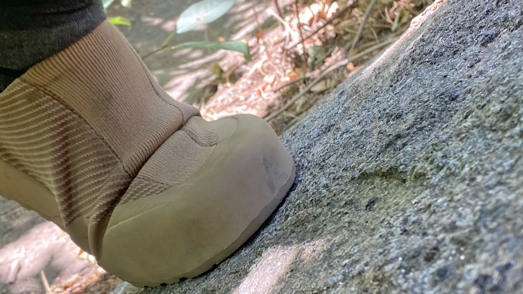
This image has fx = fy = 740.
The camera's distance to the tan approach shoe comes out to 448 mm.
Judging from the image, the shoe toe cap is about 120 mm long.
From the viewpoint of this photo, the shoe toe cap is 408 mm away.
